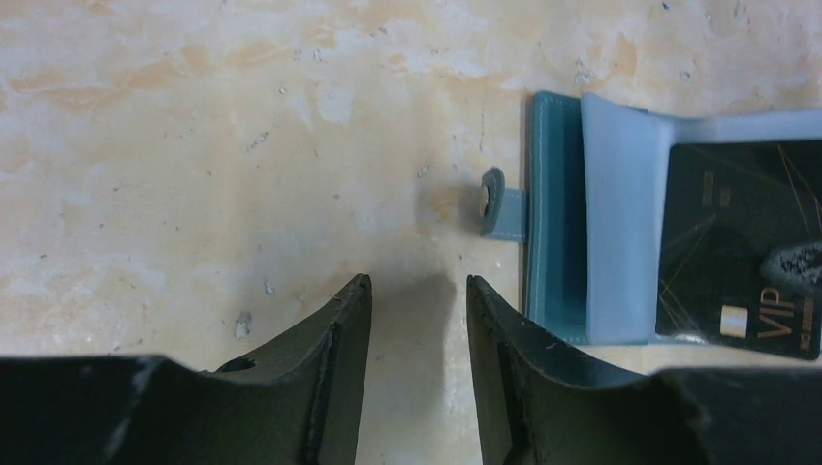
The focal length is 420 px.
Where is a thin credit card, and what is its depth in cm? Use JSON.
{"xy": [743, 208], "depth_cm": 16.7}
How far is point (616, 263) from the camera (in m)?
0.163
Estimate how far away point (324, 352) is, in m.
0.082
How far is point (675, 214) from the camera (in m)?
0.179
